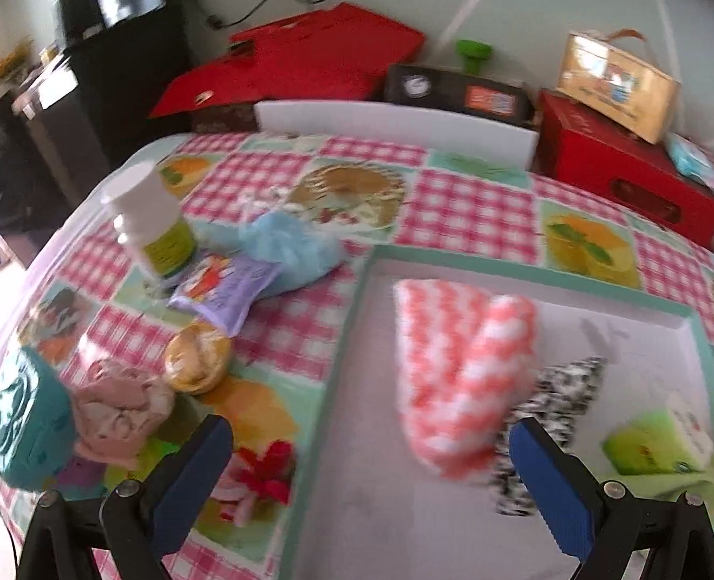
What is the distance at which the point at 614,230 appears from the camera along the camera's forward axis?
27.1 cm

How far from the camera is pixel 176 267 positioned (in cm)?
24.8

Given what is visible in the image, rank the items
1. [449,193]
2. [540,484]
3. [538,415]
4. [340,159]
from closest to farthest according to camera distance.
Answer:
1. [540,484]
2. [538,415]
3. [449,193]
4. [340,159]

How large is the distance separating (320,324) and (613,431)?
0.705ft

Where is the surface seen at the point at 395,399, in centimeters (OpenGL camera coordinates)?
(2.2, -6.3, -18.5)

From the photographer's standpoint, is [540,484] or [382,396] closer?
[540,484]

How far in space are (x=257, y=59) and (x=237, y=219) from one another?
0.300m

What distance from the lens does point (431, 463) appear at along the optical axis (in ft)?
0.455

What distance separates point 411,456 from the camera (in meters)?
0.163

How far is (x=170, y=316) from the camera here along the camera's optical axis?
24.1 centimetres

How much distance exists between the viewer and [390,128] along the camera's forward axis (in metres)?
0.409

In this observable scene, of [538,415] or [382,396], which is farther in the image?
[382,396]

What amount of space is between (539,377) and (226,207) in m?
0.316

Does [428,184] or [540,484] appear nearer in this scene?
[540,484]

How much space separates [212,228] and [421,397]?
25.6cm

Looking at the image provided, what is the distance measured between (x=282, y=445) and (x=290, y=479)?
2.0cm

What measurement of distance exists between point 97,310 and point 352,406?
0.873ft

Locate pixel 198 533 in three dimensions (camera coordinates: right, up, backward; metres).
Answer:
(-0.096, -0.139, -0.140)

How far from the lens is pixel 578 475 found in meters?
0.062

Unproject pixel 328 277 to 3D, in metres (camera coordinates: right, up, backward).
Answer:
(-0.022, 0.010, -0.251)

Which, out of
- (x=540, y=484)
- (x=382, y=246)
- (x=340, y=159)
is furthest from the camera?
(x=340, y=159)

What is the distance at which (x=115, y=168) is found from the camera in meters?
0.569

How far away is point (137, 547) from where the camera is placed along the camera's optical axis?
0.040m
